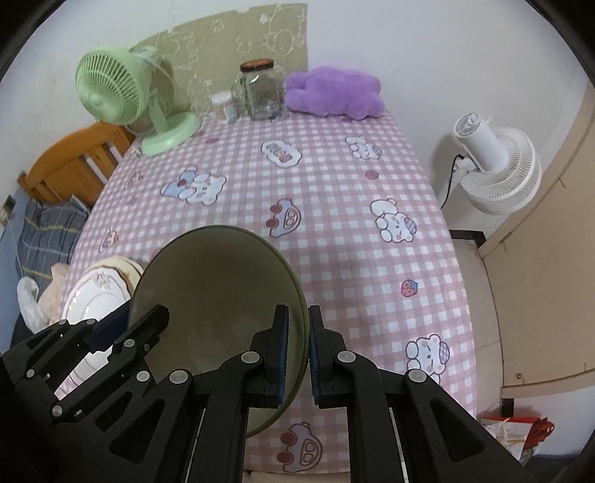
Question: Which object, point column 179, row 283 or point column 461, row 232, has more distance to the camera?
Answer: point column 461, row 232

Question: depth of point column 340, row 276
Answer in millimetres.
Answer: 273 millimeters

Question: which of point column 226, row 327 and point column 120, row 236 does the camera see from farther away
Answer: point column 120, row 236

Question: What is the depth value of point column 160, row 399? Answer in millimetres.
Answer: 51 millimeters

Question: Tell me how far into the scene point column 346, row 374 sits, measured from the camera. Answer in millimetres.
Answer: 69 millimeters

Question: Distance from point column 346, row 374 to point column 226, row 327? Answer in millimetres.
Answer: 99 millimeters

